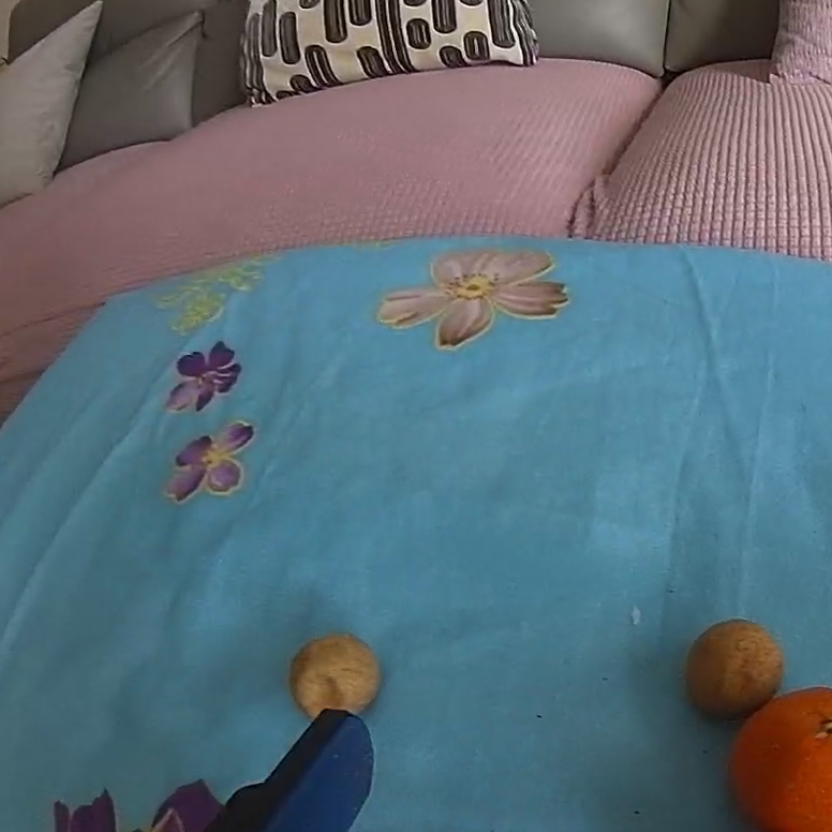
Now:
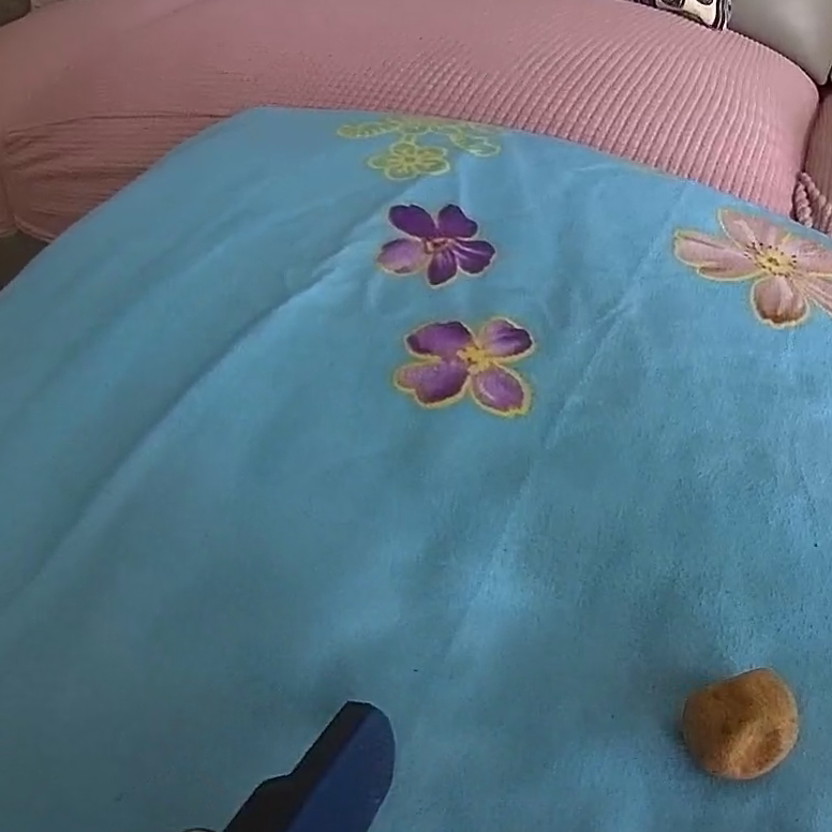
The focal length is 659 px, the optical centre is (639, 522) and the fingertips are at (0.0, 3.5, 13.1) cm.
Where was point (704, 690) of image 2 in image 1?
[295, 655]
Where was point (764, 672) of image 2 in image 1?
[334, 637]
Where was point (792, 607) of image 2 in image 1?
[410, 584]
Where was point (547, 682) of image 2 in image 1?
[228, 670]
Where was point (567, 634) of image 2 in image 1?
[243, 635]
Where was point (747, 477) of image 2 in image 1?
[385, 489]
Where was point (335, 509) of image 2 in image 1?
[126, 587]
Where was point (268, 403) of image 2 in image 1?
[97, 529]
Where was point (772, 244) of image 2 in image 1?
[477, 272]
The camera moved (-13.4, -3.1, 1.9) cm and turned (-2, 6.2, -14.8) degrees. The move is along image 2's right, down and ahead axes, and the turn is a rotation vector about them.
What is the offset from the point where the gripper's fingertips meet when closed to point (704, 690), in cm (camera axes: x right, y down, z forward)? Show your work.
Match in image 1: (295, 655)
Lens distortion: too large to triangulate
Depth by eye ≈ 13.5 cm
Right of the camera = (x - centre x) · depth / focal length = (704 - 639) · 13.5 / 659 = 1.3 cm
Down from the camera = (y - centre y) · depth / focal length = (690 - 522) · 13.5 / 659 = 3.4 cm
Offset = (right, down, depth) - fingertips = (1.3, 3.4, 13.5) - (0.0, 3.5, 13.1) = (1.3, -0.1, 0.4) cm
Between the fingers? yes
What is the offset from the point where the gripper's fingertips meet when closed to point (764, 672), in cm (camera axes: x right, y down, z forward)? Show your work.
Match in image 1: (334, 637)
Lens distortion: too large to triangulate
Depth by eye ≈ 13.7 cm
Right of the camera = (x - centre x) · depth / focal length = (764 - 639) · 13.7 / 659 = 2.6 cm
Down from the camera = (y - centre y) · depth / focal length = (672 - 522) · 13.7 / 659 = 3.1 cm
Offset = (right, down, depth) - fingertips = (2.6, 3.1, 13.7) - (0.0, 3.5, 13.1) = (2.6, -0.4, 0.6) cm
Between the fingers? maybe
